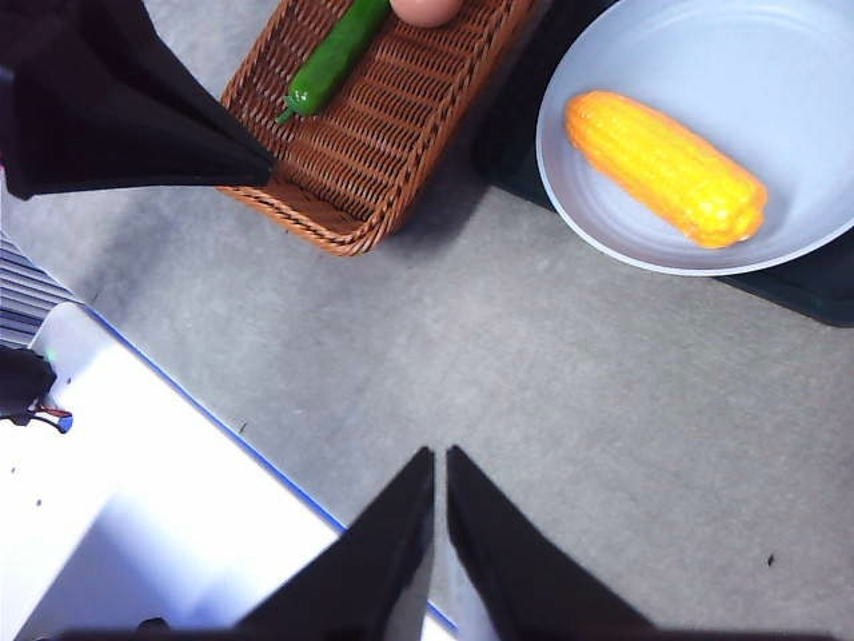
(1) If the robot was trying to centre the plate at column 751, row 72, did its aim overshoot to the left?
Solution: yes
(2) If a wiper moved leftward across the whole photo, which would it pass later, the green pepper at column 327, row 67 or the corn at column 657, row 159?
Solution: the green pepper
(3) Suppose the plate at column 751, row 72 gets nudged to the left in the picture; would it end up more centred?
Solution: yes
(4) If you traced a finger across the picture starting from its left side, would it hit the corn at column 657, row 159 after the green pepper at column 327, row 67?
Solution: yes
